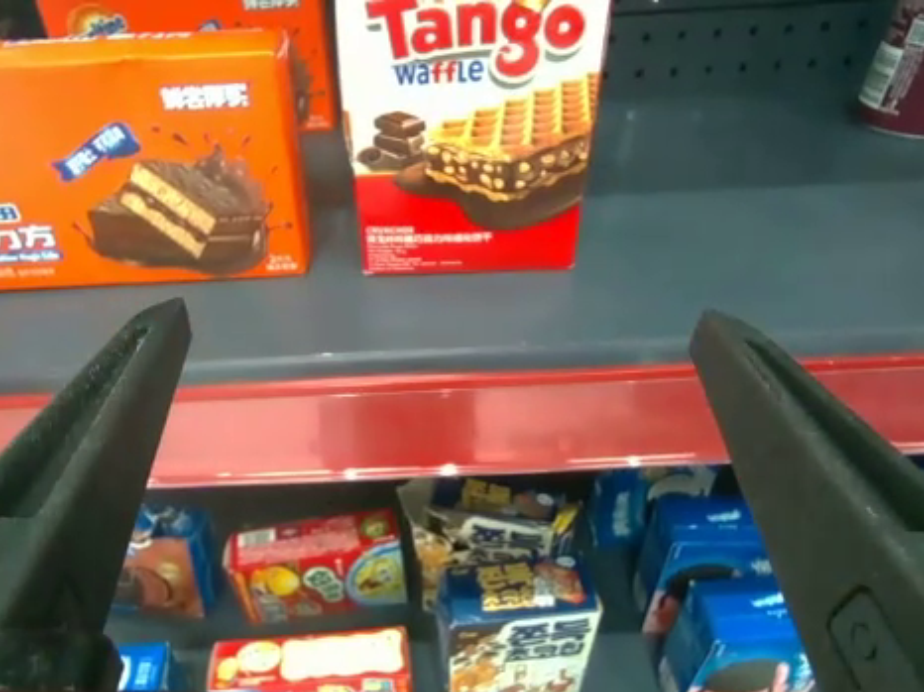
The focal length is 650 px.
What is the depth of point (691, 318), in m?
0.27
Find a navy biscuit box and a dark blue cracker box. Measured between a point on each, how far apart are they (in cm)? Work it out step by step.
Navy biscuit box: pixel (518, 607), depth ≈ 45.3 cm
Dark blue cracker box: pixel (734, 661), depth ≈ 47.2 cm
Gap in the image plane ≈ 16.9 cm
Depth gap = 47.2 - 45.3 = 1.9 cm
Straight-line distance = sqrt(gap in the image plane^2 + depth gap^2) = sqrt(16.9^2 + 1.9^2) = 17.0 cm
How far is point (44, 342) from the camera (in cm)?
28.4
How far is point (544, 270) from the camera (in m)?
0.30
